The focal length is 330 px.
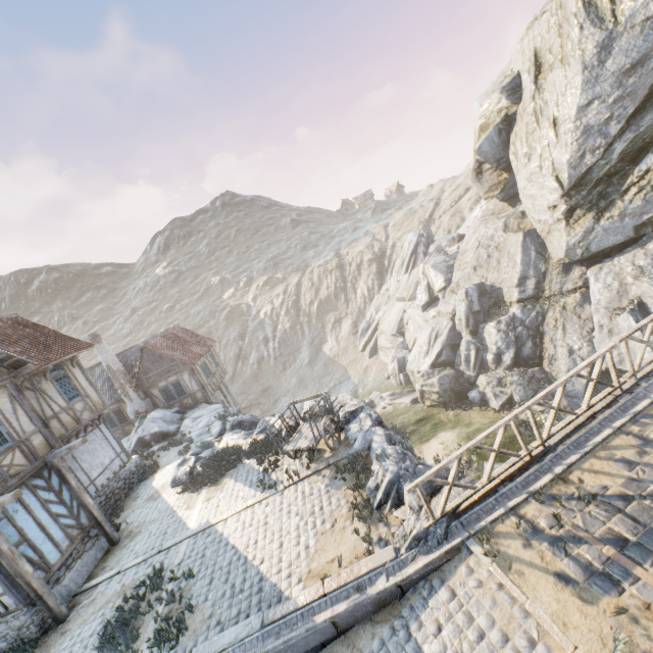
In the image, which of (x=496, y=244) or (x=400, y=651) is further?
(x=496, y=244)

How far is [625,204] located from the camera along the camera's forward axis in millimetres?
16969

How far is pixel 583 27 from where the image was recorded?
15.6 m

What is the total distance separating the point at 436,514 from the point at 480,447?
1666 mm

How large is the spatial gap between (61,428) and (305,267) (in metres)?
60.8

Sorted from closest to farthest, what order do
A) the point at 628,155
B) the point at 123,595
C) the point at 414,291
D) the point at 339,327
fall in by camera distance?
1. the point at 123,595
2. the point at 628,155
3. the point at 414,291
4. the point at 339,327

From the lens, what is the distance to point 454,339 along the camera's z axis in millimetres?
27984

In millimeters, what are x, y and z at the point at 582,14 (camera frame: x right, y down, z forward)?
(12256, -14947, 15656)

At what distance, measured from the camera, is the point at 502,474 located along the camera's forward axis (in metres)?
7.18

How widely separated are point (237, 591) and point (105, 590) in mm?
5385

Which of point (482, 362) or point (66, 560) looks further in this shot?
point (482, 362)

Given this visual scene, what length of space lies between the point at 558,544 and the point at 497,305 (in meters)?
22.9

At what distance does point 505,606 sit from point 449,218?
166 ft

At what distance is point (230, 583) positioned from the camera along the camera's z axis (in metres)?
8.05

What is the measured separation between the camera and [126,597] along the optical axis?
29.5 ft

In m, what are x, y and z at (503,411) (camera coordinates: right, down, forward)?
(11.40, 5.49, 21.03)

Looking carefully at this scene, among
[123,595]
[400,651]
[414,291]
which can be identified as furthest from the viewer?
[414,291]

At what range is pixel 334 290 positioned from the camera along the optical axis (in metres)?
56.1

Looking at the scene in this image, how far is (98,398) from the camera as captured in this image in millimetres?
15992

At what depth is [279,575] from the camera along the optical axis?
7598mm

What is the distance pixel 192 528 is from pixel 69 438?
24.9 ft

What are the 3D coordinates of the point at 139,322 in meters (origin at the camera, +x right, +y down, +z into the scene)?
(-44.48, -0.85, 77.56)

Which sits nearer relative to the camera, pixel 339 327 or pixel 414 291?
pixel 414 291
